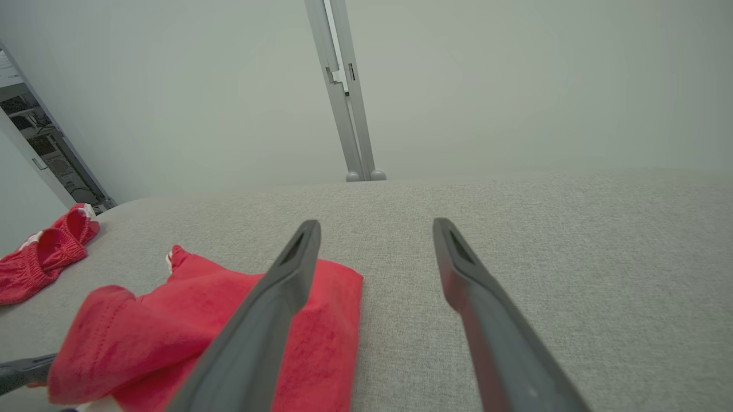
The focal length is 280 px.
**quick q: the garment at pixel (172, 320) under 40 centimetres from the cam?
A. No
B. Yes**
B. Yes

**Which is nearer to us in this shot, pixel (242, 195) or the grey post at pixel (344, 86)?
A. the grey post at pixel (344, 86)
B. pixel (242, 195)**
B. pixel (242, 195)

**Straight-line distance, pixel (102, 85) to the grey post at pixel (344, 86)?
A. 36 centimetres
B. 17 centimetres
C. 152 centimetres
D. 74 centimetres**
D. 74 centimetres

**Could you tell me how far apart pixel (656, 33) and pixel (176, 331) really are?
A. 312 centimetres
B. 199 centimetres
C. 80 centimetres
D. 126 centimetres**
C. 80 centimetres

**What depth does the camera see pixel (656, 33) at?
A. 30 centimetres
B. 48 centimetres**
B. 48 centimetres

